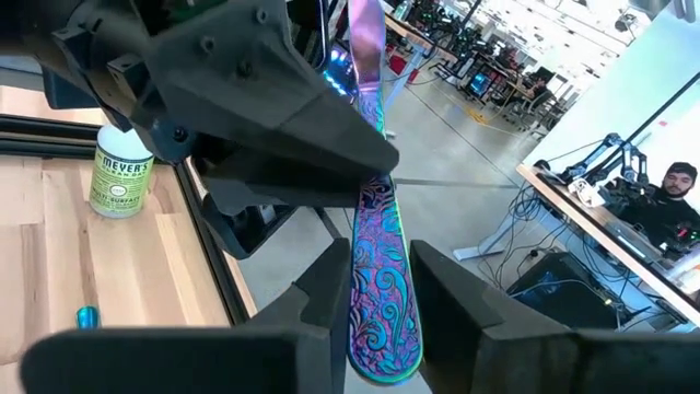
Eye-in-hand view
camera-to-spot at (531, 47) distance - 4.726 m.
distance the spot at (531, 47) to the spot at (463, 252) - 3.693 m.
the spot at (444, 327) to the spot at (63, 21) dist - 0.175 m.
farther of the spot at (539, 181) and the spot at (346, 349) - The spot at (539, 181).
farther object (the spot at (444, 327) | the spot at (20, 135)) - The spot at (20, 135).
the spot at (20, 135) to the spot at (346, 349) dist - 0.667 m.
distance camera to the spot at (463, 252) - 2.412 m.
